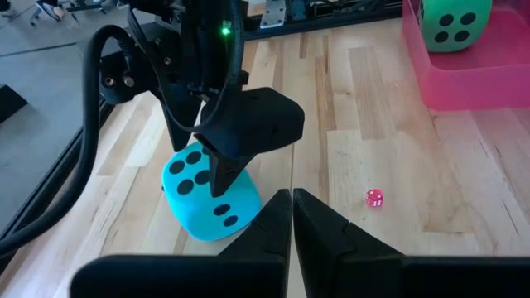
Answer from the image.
Q: Would a gripper starting at the right edge of the image have more or less risk of hitting the pink tray located at column 475, row 79 than one at the left edge?
A: More
Q: If this photo were flipped top to bottom, which half would the part of the pink tray located at column 475, row 79 appear in, right or left?
A: Right
Q: To centre the green die located at column 451, row 19 in the next shot, should the wrist yaw right or left?
A: Right
